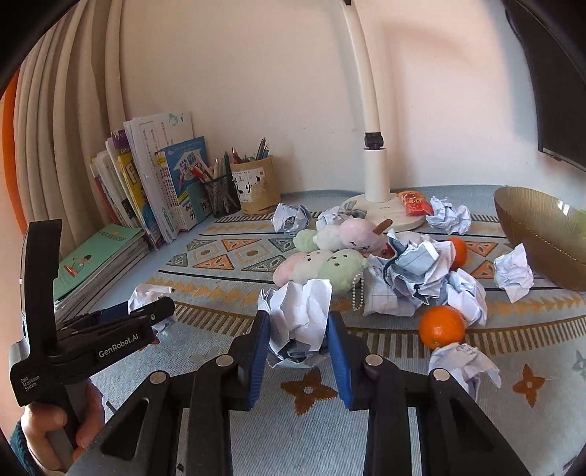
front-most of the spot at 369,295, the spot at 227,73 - the spot at 369,295
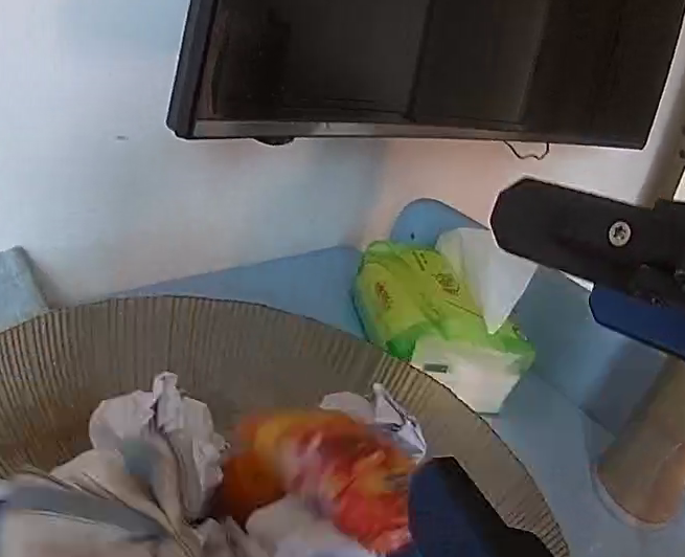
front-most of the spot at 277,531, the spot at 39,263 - the spot at 277,531
